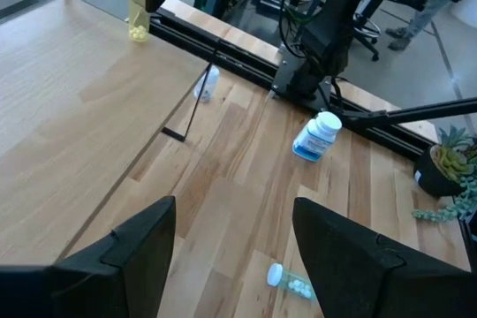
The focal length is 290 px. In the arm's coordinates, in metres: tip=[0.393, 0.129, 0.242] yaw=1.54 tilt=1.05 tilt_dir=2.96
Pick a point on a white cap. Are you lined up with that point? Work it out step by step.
White cap: pixel (276, 269)
Where the gripper would land, going straight down: (186, 288)
Error right in the picture ~ 0.135 m
Error up in the picture ~ 0.066 m
Picture right, in the arm's axes = (cos(yaw), sin(yaw)) = (cos(1.54), sin(1.54)) = (0.031, 1.000)
Picture up, in the arm's axes = (-sin(yaw), cos(yaw)) = (-1.000, 0.031)
Move = error right * picture right + error up * picture up = 0.135 * (0.031, 1.000) + 0.066 * (-1.000, 0.031) = (-0.062, 0.137) m
Target = tip + move = (0.393, 0.129) + (-0.062, 0.137) = (0.331, 0.266) m
Distance to move = sqrt((-0.062)**2 + 0.137**2) = 0.150 m
Lined up (within 0.02 m)? 0.150 >= 0.02, so no
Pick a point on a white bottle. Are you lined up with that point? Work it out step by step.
White bottle: pixel (314, 140)
Where the gripper would land, going straight down: (186, 288)
Error right in the picture ~ 0.219 m
Error up in the picture ~ 0.276 m
Picture right, in the arm's axes = (cos(yaw), sin(yaw)) = (cos(1.54), sin(1.54)) = (0.031, 1.000)
Picture up, in the arm's axes = (-sin(yaw), cos(yaw)) = (-1.000, 0.031)
Move = error right * picture right + error up * picture up = 0.219 * (0.031, 1.000) + 0.276 * (-1.000, 0.031) = (-0.269, 0.228) m
Target = tip + move = (0.393, 0.129) + (-0.269, 0.228) = (0.124, 0.357) m
Distance to move = sqrt((-0.269)**2 + 0.228**2) = 0.353 m
Lined up (within 0.02 m)? 0.353 >= 0.02, so no
